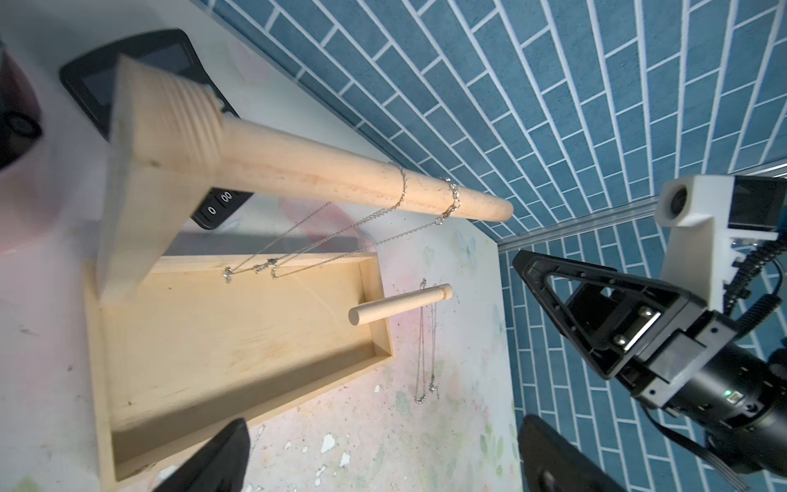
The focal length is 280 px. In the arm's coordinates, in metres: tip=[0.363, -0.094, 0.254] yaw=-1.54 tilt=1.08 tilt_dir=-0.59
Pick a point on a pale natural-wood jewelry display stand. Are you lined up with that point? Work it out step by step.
Pale natural-wood jewelry display stand: pixel (206, 352)
Going straight down, the gripper lands at: (190, 387)
Gap right in the picture: about 0.008 m
Gap up in the picture: about 0.028 m
Picture right, in the arm's axes = (cos(yaw), sin(yaw)) = (cos(-1.54), sin(-1.54)) = (0.031, -1.000)
Picture up, in the arm's axes = (-sin(yaw), cos(yaw)) = (1.000, 0.031)
Move = gap right * picture right + gap up * picture up = 0.008 * (0.031, -1.000) + 0.028 * (1.000, 0.031) = (0.028, -0.007) m
New position = tip + move = (0.363, -0.094) + (0.028, -0.007) = (0.391, -0.101) m
Length of the move = sqrt(0.028^2 + (-0.007)^2) = 0.029 m
Lined up (within 0.02 m)? 0.029 >= 0.02, so no
